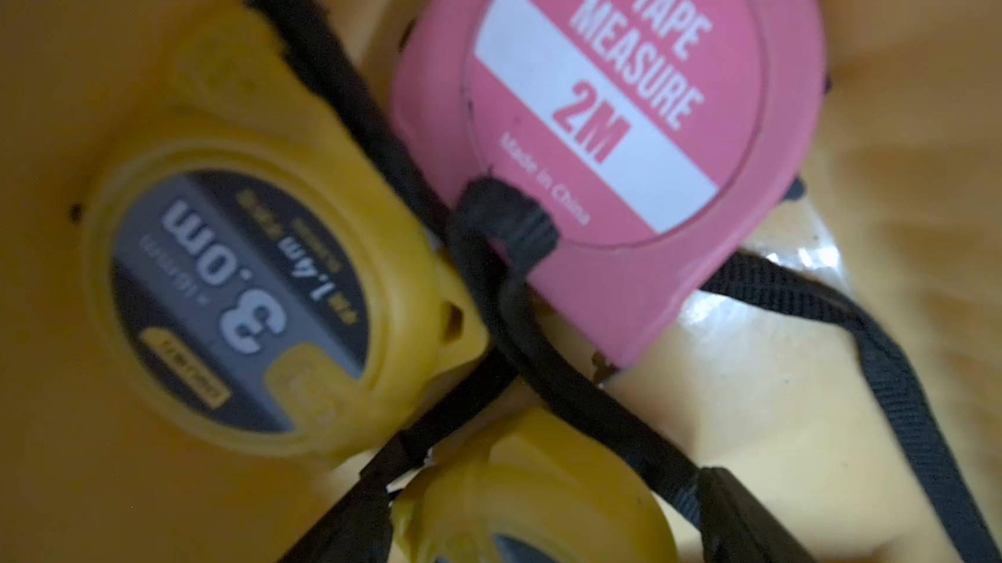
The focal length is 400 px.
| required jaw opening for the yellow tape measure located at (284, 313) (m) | 0.051 |
